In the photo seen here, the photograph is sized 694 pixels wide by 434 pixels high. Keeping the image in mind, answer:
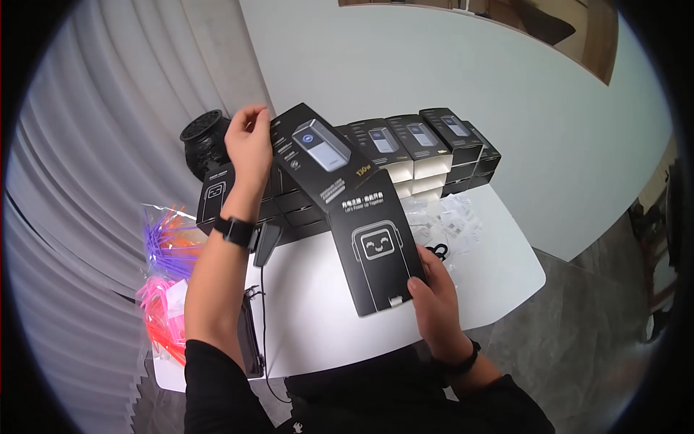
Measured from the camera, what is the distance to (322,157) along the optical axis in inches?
12.13

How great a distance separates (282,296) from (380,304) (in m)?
0.313

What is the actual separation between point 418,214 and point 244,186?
445mm

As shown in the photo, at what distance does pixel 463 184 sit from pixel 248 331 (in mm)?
686

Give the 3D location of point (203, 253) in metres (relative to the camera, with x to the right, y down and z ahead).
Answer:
(-0.201, 0.054, 0.267)

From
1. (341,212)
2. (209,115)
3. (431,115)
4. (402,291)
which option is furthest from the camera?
(209,115)

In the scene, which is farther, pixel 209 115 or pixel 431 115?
pixel 209 115

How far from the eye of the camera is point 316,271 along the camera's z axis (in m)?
0.522

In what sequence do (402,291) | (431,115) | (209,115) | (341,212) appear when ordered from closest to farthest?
(402,291) → (341,212) → (431,115) → (209,115)

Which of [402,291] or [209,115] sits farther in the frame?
[209,115]

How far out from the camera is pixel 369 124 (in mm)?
529

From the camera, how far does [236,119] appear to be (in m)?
0.276

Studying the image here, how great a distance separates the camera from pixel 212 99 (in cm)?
106.5

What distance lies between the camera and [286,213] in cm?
48.5

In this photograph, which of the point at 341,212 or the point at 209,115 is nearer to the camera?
the point at 341,212

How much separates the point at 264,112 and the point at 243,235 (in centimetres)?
18.6

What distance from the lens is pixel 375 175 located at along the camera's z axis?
30.1cm

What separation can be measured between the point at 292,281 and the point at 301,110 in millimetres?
381

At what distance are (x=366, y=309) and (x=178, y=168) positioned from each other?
1274 millimetres

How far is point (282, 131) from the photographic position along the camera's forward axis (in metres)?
0.320

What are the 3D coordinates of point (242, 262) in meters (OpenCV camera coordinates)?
(-0.150, 0.069, 0.296)

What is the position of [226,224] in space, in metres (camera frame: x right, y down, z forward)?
(-0.163, 0.012, 0.276)

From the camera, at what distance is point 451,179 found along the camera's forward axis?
20.84 inches
